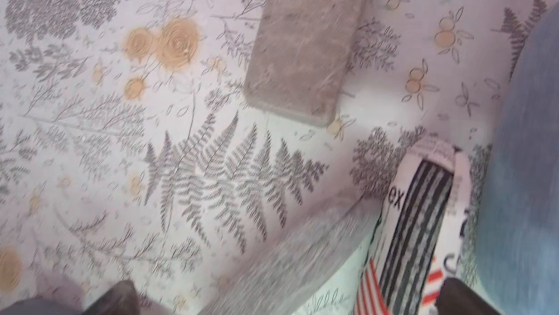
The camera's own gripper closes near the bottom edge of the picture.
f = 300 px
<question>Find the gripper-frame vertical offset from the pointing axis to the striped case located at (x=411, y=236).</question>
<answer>3.3 cm down</answer>
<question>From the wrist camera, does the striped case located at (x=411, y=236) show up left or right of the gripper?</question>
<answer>right</answer>
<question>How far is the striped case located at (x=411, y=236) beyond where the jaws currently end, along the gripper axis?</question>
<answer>5.9 cm</answer>
